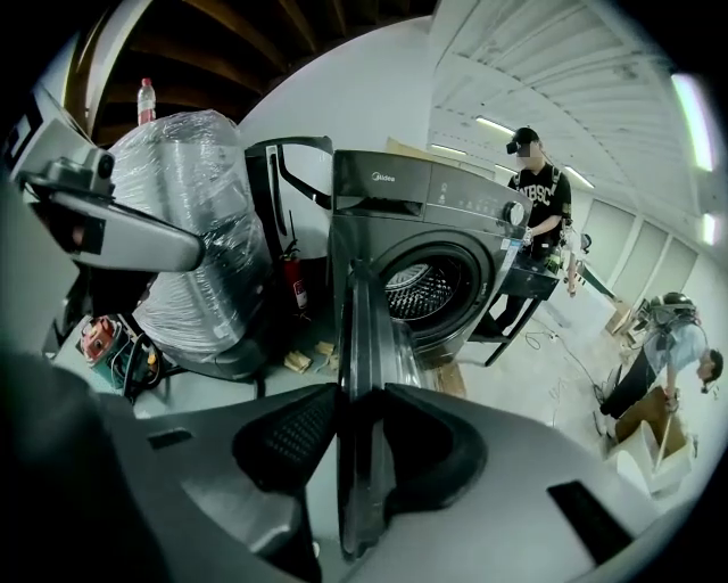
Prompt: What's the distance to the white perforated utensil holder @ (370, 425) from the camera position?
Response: I'd need a view that shows the white perforated utensil holder, and this one doesn't.

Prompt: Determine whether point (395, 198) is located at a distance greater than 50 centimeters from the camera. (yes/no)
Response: no

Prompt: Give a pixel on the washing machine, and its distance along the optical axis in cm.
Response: (423, 199), 32.9 centimeters

